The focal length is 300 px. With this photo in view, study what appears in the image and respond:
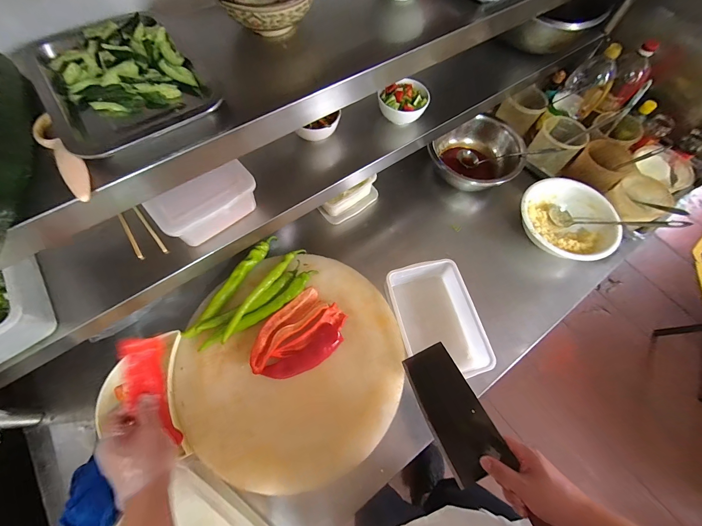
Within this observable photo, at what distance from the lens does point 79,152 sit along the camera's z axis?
0.345m

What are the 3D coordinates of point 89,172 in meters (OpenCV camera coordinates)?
(-0.301, -0.104, 0.344)

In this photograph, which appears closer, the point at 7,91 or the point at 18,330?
the point at 7,91

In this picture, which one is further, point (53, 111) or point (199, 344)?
point (199, 344)

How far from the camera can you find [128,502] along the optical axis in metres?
0.370

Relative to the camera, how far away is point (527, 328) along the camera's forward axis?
0.765m

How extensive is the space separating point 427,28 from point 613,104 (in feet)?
2.395

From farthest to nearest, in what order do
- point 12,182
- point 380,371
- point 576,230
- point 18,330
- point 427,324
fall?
1. point 576,230
2. point 427,324
3. point 380,371
4. point 18,330
5. point 12,182

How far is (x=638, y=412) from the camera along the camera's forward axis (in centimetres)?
144.0

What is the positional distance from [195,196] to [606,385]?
201.4 cm

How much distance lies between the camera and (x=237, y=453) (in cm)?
55.8

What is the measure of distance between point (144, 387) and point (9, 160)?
13.62 inches

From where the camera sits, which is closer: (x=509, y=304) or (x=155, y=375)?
(x=155, y=375)

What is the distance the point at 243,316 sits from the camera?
0.633 metres

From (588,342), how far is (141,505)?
2040 millimetres

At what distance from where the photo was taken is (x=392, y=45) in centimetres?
59.8

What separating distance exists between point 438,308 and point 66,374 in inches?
34.47

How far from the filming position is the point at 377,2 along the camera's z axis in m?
0.551

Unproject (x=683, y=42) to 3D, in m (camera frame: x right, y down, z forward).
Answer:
(0.920, -0.611, 0.825)

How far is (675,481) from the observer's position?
130.8cm

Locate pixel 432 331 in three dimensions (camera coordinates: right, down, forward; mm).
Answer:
(201, 168, 734)

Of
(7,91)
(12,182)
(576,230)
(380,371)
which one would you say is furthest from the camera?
(576,230)

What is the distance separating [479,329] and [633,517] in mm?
1468
